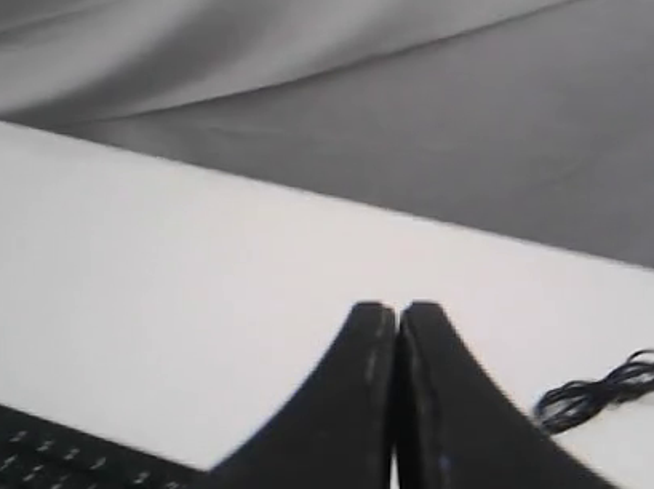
Prompt: Point (67, 398) — depth? (in centimeters) Number only.
Response: 55.1

Prompt: How far off is point (619, 82) from whoever took this picture? (in centimeters) Number only.
Response: 98.9

Prompt: Is point (242, 278) further away from the camera than point (248, 15)? True or false?
Response: False.

Prompt: Can you tell how far point (547, 125) is from the camera? (in centimeters) Number only.
Response: 106.1

